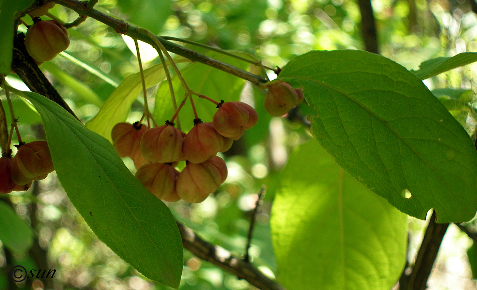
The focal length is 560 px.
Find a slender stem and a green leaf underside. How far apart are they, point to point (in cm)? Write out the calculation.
Slender stem: at (217, 50), depth ≈ 11.3 cm
Green leaf underside: at (124, 100), depth ≈ 13.1 cm
Offset in the image plane ≈ 2.4 cm
Depth offset = 13.1 - 11.3 = 1.8 cm
Total distance = √(offset in the image plane² + depth offset²) = √(2.4² + 1.8²) = 3.0 cm
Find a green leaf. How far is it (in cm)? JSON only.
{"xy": [201, 85], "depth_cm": 14.5}
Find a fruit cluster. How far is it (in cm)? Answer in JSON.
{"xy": [185, 148], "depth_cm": 11.0}
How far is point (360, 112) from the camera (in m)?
0.100
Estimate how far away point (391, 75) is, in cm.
9.9
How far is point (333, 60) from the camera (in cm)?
10.4
